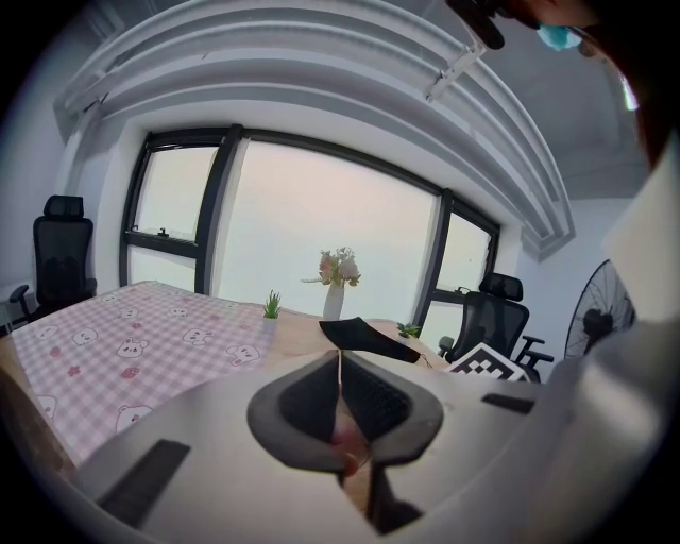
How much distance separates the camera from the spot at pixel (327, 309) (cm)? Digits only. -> 65.0
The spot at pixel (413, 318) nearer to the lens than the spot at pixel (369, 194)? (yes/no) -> No
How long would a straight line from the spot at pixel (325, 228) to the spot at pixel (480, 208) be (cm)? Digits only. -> 151.5
